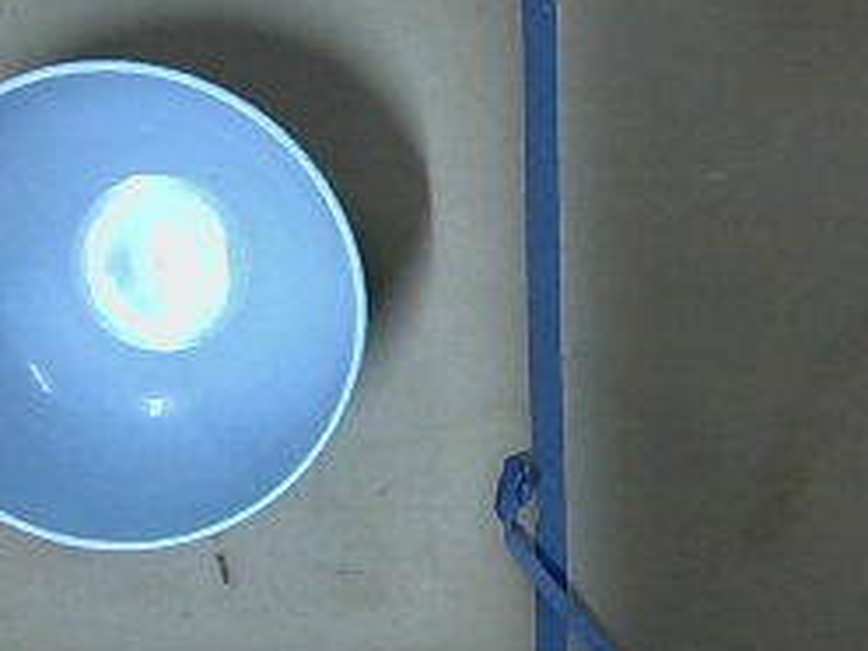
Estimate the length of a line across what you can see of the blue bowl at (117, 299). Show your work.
True span ≈ 13.4 cm
Edges: (115, 61), (115, 547)
Apparent span = 547 − 61 = 486 px
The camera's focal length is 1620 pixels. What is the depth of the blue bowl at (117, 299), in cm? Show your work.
Distance = focal length × true span ÷ apparent span = 1620 × 13.4 ÷ 486 = 44.7 cm
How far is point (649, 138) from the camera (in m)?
0.479
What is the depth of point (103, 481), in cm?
46.3
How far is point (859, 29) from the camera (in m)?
0.474
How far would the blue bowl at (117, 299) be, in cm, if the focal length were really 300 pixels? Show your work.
Distance = focal length × true span ÷ apparent span = 300 × 13.4 ÷ 486 = 8.3 cm
